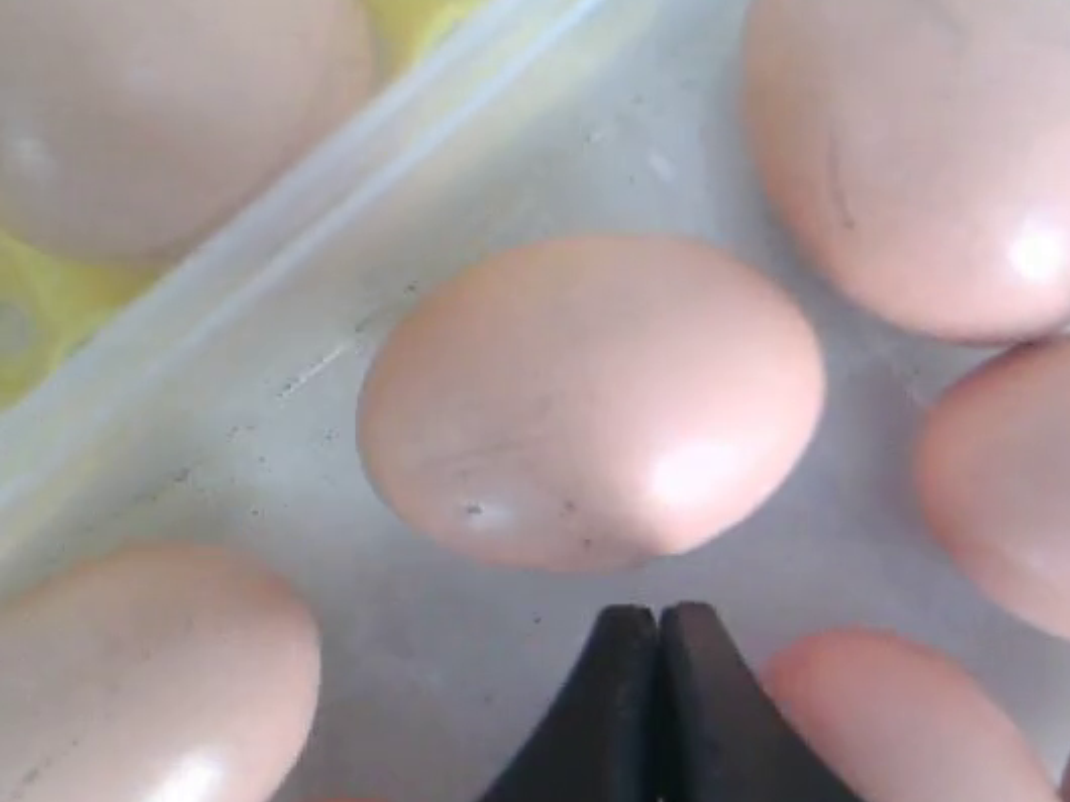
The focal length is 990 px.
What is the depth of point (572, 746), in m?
0.085
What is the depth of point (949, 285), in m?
0.115
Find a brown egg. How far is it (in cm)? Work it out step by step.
Pixel: (598, 401)
Endpoints: (362, 404), (822, 404)
Size in the image = 822 - 362 = 460 px
Actual size ≈ 5.4 cm
Depth = focal length · actual size / size in the image = 990 · 5.4 / 460 = 11.6 cm
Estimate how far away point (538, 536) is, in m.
0.112
